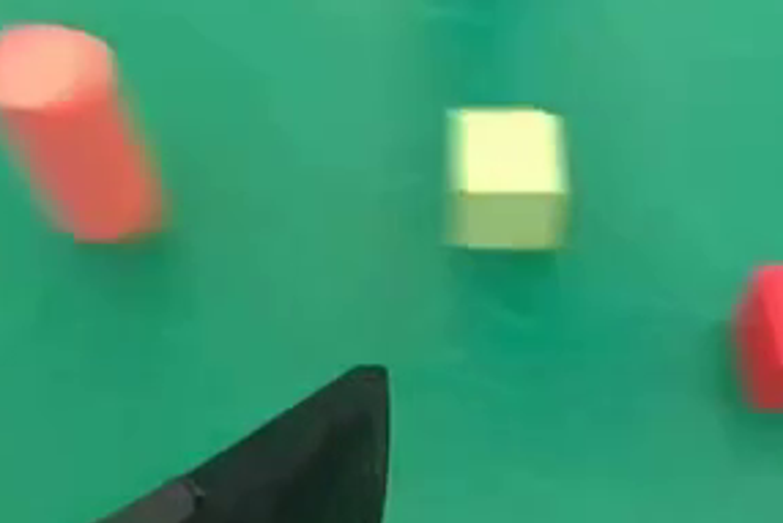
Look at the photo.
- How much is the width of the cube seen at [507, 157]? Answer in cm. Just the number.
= 3.2
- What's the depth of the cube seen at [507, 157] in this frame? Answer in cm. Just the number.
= 25.1
